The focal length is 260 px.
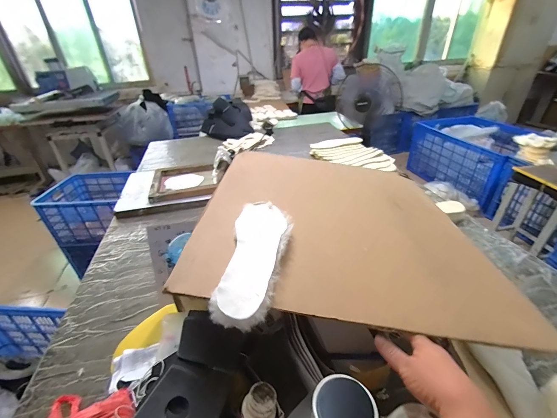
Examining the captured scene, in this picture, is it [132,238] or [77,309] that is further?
[132,238]

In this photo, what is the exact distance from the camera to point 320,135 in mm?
1697

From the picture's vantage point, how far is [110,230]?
3.047 feet

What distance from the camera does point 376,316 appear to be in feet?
1.148

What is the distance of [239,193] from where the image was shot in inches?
23.27

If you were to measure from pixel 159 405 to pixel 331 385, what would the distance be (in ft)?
0.911

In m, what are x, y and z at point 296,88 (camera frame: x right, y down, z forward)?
(0.163, -1.111, 2.440)

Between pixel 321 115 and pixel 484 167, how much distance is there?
1.419m

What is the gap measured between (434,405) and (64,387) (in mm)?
624

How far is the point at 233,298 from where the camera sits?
32.0 cm

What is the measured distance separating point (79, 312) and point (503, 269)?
1087 mm

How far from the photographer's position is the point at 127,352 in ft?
1.759

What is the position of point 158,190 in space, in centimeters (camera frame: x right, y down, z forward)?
(-47.9, -7.2, 105.2)

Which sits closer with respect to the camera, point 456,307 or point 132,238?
point 456,307

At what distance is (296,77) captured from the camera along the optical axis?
234.4 cm

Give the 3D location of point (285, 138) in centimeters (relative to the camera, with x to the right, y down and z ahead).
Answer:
(4.7, -44.9, 167.8)

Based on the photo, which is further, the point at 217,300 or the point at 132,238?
the point at 132,238

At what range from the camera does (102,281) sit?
28.55 inches

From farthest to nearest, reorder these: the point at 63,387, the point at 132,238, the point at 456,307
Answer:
1. the point at 132,238
2. the point at 63,387
3. the point at 456,307

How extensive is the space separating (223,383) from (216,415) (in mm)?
41

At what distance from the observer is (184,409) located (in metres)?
0.401

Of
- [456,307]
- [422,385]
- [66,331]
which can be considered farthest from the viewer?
[66,331]

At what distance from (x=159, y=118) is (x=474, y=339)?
282.3 centimetres
